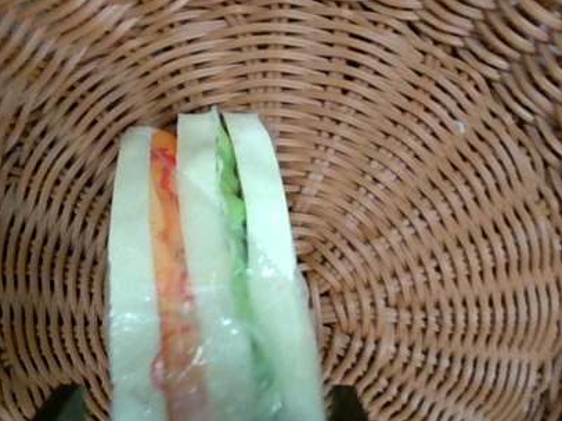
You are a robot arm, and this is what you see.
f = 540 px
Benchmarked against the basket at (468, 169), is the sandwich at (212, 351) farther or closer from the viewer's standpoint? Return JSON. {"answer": "closer"}
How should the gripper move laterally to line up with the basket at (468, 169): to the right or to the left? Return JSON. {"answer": "right"}
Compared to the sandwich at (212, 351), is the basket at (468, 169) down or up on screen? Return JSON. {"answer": "up"}
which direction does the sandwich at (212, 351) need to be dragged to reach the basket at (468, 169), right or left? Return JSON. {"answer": "right"}
